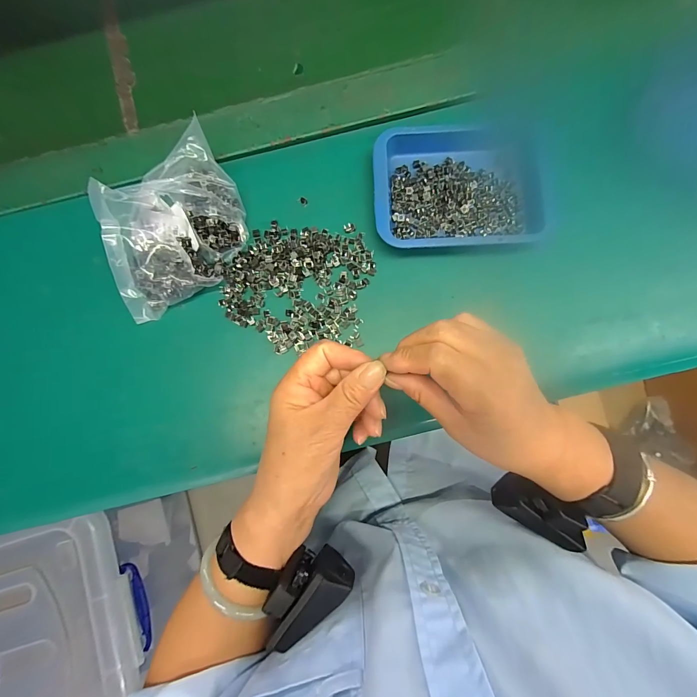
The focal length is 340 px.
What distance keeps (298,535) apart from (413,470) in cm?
20.5

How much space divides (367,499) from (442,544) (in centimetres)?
10.9

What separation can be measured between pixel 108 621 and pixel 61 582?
4.75 inches

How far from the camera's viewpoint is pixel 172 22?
38.7 centimetres

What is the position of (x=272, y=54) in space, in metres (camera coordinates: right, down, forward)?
(-0.083, -0.321, 0.375)

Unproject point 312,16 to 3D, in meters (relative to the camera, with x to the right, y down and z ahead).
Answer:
(-0.040, -0.369, 0.382)

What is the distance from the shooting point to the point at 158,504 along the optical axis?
88.0cm

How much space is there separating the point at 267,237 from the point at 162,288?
0.106 m

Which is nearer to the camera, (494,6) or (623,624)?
(623,624)

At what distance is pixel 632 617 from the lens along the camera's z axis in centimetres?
18.4

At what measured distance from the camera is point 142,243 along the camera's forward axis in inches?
11.59

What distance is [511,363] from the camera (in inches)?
7.68

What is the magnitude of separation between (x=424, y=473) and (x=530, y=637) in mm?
217

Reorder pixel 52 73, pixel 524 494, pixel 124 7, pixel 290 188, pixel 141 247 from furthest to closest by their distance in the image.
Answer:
pixel 52 73 > pixel 124 7 > pixel 290 188 > pixel 141 247 > pixel 524 494

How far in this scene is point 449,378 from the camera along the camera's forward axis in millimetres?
192

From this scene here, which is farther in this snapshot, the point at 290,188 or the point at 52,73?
the point at 52,73

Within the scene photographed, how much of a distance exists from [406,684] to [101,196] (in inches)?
14.13

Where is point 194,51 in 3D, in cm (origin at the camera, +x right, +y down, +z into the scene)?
(-17.4, -33.5, 38.8)

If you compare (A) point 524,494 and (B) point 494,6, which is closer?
(A) point 524,494

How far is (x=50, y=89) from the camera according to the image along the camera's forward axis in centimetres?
58.2

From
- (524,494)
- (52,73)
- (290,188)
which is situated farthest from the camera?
(52,73)

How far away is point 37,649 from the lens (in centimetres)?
63.1

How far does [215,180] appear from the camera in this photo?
0.320 meters
